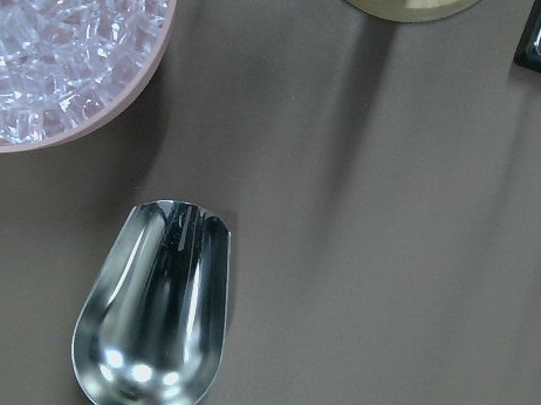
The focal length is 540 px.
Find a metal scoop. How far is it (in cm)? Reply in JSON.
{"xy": [151, 323], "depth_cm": 36.4}
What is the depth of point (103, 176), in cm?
39.1
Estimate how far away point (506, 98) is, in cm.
37.9
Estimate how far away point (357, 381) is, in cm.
38.8
